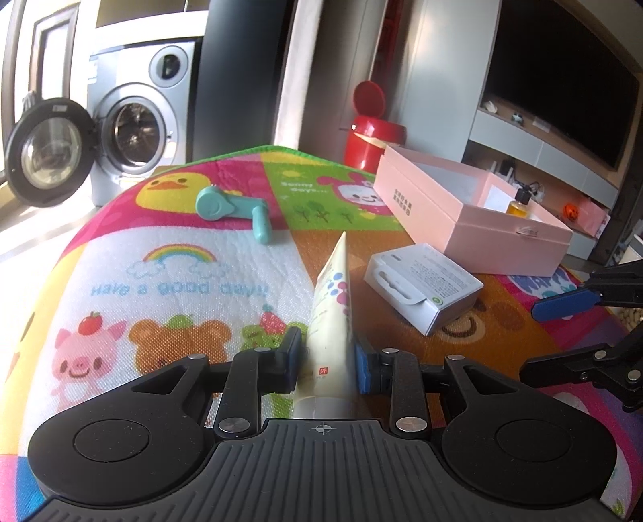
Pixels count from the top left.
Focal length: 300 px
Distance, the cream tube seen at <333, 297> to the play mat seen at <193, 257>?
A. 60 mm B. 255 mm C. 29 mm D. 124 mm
D
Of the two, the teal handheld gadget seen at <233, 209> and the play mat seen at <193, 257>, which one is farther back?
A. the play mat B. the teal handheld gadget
B
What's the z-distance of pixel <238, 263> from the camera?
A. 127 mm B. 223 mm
B
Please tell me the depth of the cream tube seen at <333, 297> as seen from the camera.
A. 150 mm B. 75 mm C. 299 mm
A
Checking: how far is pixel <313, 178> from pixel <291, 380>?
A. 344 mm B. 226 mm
A
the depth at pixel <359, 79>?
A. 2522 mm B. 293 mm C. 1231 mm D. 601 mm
C
